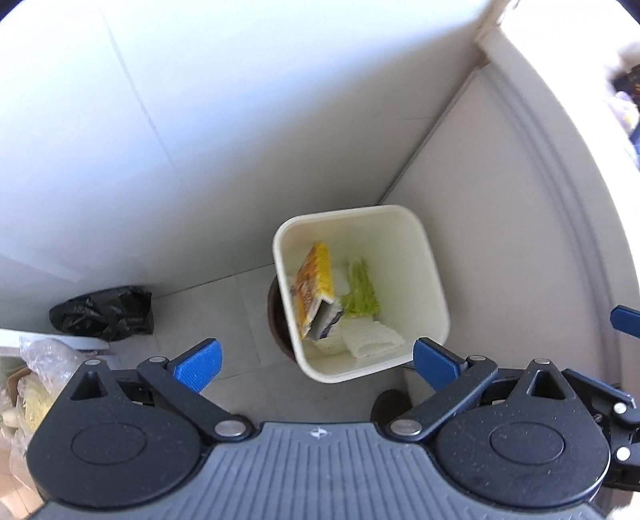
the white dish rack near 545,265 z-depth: not in view
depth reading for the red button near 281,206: red button not visible
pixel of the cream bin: 433,280
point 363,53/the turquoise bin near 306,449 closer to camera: no turquoise bin in view
